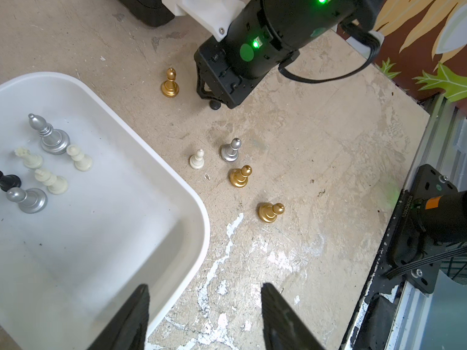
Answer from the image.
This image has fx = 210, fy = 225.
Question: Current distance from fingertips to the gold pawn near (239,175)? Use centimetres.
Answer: 19 centimetres

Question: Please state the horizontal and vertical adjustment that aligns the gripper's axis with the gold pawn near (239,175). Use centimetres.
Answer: right 4 centimetres / down 3 centimetres

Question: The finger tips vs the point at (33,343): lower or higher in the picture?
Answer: higher

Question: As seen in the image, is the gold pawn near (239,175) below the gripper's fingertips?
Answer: no

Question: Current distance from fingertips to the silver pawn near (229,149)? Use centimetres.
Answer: 21 centimetres

